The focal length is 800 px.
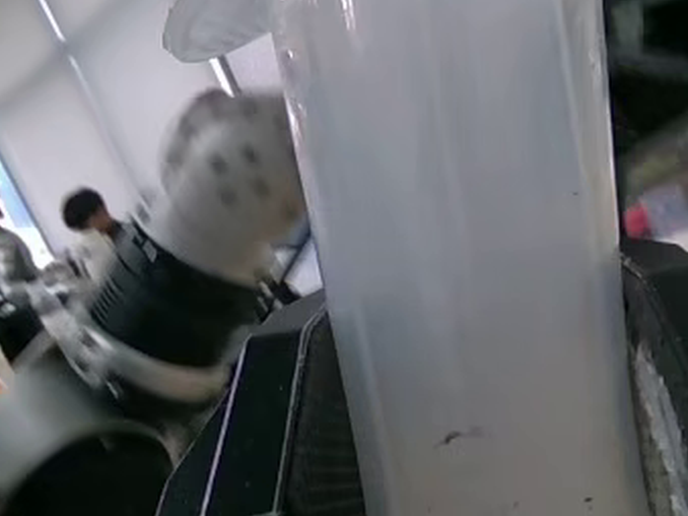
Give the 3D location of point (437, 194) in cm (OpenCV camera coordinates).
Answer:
(0.9, -0.6, 7.8)

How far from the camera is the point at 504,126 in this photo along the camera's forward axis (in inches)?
3.02

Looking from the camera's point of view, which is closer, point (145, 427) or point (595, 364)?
point (595, 364)

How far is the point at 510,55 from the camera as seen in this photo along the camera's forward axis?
0.249 ft

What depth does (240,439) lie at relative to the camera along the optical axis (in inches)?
2.82

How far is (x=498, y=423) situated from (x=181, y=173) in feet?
0.73

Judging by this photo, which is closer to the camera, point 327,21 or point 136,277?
point 327,21

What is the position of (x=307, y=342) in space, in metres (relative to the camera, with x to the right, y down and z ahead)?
(-0.004, 0.009, 0.083)

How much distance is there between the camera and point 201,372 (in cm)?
31.4

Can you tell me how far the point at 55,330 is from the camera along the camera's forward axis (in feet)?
1.04

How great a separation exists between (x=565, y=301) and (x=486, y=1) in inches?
1.20

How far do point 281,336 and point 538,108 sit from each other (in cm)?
3.5

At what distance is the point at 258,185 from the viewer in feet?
0.93

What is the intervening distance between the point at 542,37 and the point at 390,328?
0.03 m

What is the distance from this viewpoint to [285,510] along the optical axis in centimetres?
6.3

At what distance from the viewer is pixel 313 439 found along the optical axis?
74 millimetres

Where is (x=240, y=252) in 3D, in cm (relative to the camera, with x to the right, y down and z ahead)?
(-3.7, -0.2, 29.5)

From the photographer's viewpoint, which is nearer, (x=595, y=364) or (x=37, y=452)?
(x=595, y=364)

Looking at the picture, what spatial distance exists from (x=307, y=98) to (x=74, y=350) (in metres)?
0.25

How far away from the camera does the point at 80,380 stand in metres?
0.31
